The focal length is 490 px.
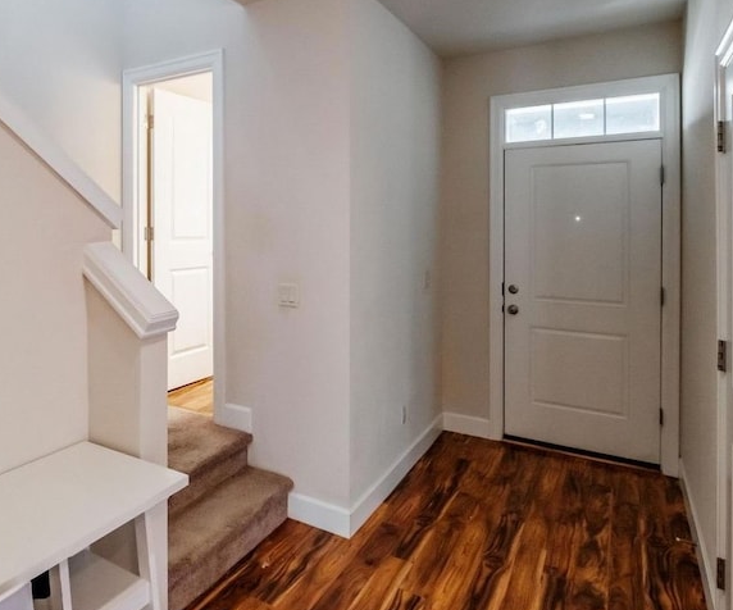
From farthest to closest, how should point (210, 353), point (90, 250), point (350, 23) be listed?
point (210, 353) → point (350, 23) → point (90, 250)

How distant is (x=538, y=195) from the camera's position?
3148 millimetres

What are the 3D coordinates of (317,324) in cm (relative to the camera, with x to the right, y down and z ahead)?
(-24, 9, 232)

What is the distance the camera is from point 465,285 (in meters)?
3.42

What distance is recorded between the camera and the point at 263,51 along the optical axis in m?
2.37

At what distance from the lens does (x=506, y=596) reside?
6.30 ft

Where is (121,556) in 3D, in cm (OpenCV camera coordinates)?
(-78, 80, 155)

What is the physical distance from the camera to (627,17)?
2.68 meters

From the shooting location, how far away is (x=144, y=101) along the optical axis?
121 inches

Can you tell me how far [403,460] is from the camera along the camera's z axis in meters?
2.86

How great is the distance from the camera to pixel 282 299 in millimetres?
2395

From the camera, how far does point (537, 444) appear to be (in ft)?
10.8

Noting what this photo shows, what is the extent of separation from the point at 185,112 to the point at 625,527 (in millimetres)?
3687

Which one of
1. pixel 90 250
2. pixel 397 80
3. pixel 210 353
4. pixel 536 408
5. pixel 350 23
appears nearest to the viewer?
pixel 90 250

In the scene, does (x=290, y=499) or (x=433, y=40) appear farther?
(x=433, y=40)

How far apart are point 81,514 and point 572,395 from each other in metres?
2.82

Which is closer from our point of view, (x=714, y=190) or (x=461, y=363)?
(x=714, y=190)

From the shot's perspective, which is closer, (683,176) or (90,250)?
(90,250)

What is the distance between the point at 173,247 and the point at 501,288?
2326 mm

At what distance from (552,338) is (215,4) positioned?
2.75 m

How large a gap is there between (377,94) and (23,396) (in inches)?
77.8

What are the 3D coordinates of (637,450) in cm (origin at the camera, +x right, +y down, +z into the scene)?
(163, 87, 303)

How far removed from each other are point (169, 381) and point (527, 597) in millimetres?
2580
